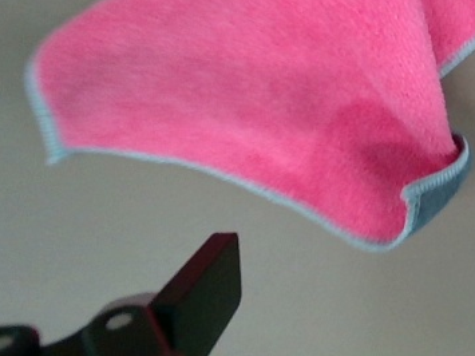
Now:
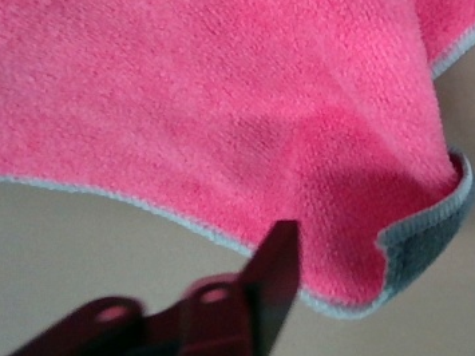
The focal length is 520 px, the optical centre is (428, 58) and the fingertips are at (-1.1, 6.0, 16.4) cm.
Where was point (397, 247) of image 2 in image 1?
[415, 198]
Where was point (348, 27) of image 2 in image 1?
[380, 43]
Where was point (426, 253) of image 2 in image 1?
[435, 204]
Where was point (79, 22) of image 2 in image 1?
[178, 35]
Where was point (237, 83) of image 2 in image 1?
[294, 81]
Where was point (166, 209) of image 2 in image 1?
[234, 175]
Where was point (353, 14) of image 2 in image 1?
[385, 34]
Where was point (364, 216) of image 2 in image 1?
[389, 179]
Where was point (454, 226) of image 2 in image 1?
[455, 186]
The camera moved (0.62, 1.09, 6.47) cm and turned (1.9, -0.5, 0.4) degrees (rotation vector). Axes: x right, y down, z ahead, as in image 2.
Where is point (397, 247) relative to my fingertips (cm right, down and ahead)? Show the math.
Same point in image 1: (415, 198)
Lens distortion: small
With the camera's turn undone = (415, 198) rotated by (-1.9, 0.5, -0.4) degrees = (420, 217)
Shift in y = 217 − 247 = -30 px
Pixels from centre = 217 − 58 = 159 px
Depth = (focal length × move down − pixels from centre × move ahead) ÷ shift = (520 × 1.09 − 159 × 6.47) ÷ (-30) = (566.8 − 1028.73) ÷ (-30) = -461.93 ÷ (-30) = 15.4 cm
Right of the camera = (x − centre x) × depth ÷ focal length = (397 − 428) × 15.4 ÷ 520 = -0.9 cm
Down from the camera = (y − centre y) × depth ÷ focal length = (247 − 58) × 15.4 ÷ 520 = 5.6 cm
From the fingertips = (right, down, depth) − fingertips = (-0.9, 5.6, 15.4) − (-1.1, 6.0, 16.4) = (0.2, -0.4, -1.0) cm
Would the fingertips close on that exact spot? yes
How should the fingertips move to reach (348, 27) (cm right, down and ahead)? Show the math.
Same point in image 1: (380, 43)
Lens distortion: small
With the camera's turn undone = (380, 43) rotated by (-1.9, 0.5, -0.4) degrees = (385, 61)
Shift in x = 385 − 348 = 37 px
Pixels from centre = 385 − 428 = -43 px
Depth = (focal length × move right − pixels from centre × move ahead) ÷ shift = (520 × 0.62 − (-43) × 6.47) ÷ 37 = (322.4 − (-278.21)) ÷ 37 = 600.61 ÷ 37 = 16.2 cm
Right of the camera = (x − centre x) × depth ÷ focal length = (348 − 428) × 16.2 ÷ 520 = -2.5 cm
Down from the camera = (y − centre y) × depth ÷ focal length = (27 − 58) × 16.2 ÷ 520 = -1.0 cm
From the fingertips = (right, down, depth) − fingertips = (-2.5, -1.0, 16.2) − (-1.1, 6.0, 16.4) = (-1.4, -7.0, -0.2) cm
Would the fingertips close on that exact spot? no
